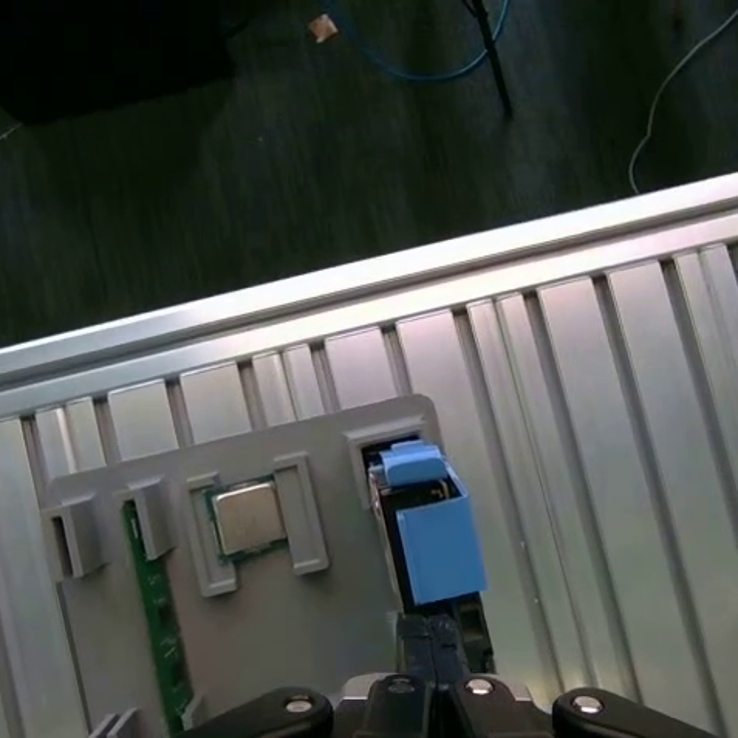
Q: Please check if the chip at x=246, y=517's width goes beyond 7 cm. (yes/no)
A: no
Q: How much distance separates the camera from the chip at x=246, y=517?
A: 305 mm
